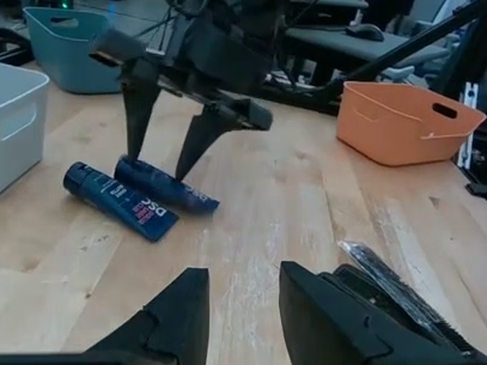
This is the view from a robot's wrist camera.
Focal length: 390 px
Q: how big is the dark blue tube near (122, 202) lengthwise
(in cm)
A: 10.2 centimetres.
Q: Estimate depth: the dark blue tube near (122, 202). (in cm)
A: 33.3 centimetres.
